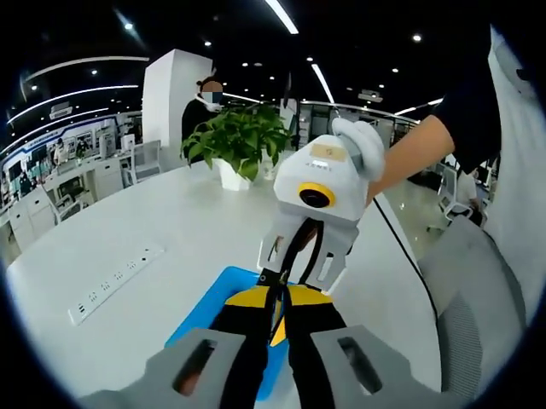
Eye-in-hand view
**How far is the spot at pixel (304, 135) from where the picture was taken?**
5.643 m

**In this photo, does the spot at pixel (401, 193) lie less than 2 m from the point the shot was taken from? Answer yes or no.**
No

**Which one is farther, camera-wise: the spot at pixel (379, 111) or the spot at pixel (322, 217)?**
The spot at pixel (379, 111)

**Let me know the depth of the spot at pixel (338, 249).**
0.149 m

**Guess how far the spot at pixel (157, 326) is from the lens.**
0.177 m

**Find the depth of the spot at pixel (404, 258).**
0.342 m

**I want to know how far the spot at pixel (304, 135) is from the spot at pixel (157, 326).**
6.121 m

